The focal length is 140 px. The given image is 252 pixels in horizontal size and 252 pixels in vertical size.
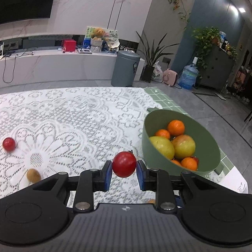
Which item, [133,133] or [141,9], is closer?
[133,133]

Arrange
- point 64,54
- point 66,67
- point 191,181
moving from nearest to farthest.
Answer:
1. point 191,181
2. point 64,54
3. point 66,67

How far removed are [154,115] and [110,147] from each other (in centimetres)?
12.9

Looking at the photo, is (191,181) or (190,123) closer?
(191,181)

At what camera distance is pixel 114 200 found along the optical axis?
0.234m

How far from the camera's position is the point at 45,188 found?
0.253 feet

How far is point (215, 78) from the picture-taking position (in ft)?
8.311

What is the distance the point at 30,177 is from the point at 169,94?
186.0cm

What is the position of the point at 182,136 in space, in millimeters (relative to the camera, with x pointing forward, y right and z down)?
(336, 138, 25)

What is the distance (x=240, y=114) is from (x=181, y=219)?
325.9cm

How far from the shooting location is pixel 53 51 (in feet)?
4.225

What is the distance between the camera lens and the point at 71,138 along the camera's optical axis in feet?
1.056

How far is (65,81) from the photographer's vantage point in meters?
1.446

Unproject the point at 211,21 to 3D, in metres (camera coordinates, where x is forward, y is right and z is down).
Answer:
(1.841, 1.620, -1.991)

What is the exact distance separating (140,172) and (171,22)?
2.336 meters

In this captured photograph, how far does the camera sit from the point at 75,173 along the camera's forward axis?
0.257 meters

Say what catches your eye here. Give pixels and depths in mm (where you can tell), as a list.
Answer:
- lace tablecloth (66, 108)
- red tomato (124, 164): 148 mm

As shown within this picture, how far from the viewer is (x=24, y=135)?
28.6 centimetres
